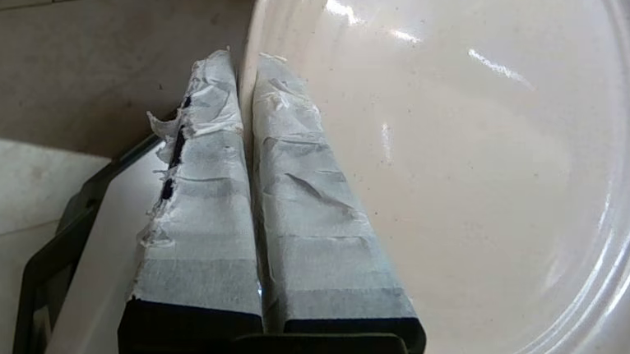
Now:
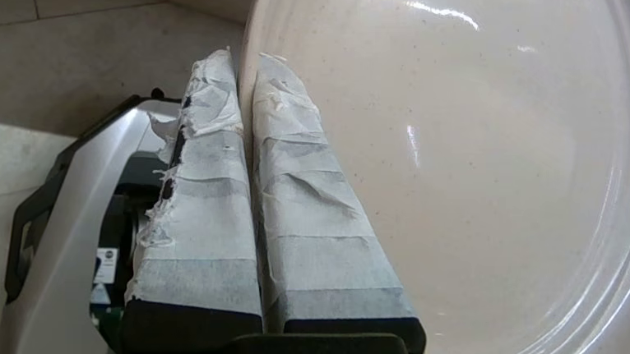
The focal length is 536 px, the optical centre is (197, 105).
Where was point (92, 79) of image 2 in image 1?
[122, 80]
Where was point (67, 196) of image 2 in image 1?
[100, 246]
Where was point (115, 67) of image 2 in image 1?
[151, 65]
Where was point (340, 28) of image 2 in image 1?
moved
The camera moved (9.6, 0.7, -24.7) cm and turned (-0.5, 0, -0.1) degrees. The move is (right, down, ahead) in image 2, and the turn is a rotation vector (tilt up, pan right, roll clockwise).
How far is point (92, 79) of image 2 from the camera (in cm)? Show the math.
In image 1: (122, 80)
Lens distortion: small
With the camera's turn undone = (122, 80) rotated by (0.5, 0, 0.1) degrees = (122, 75)
Shift in x = 122 - 92 = 30 px
Pixels from centre = 122 - 197 = -75 px
Depth = (focal length * move right - pixels from centre * move ahead) / shift = (536 * 9.6 - (-75) * (-24.7)) / 30 = (5145.6 - 1852.5) / 30 = 3293.1 / 30 = 109.8 cm
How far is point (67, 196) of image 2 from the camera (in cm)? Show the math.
In image 1: (100, 246)
Lens distortion: small
With the camera's turn undone = (100, 246) rotated by (0.5, 0, 0.1) degrees = (100, 241)
Shift in y = 241 - 196 = 45 px
Pixels from centre = 241 - 105 = 136 px
Depth = (focal length * move down - pixels from centre * move ahead) / shift = (536 * 0.7 - 136 * (-24.7)) / 45 = (375.2 - (-3359.2)) / 45 = 3734.4 / 45 = 83.0 cm
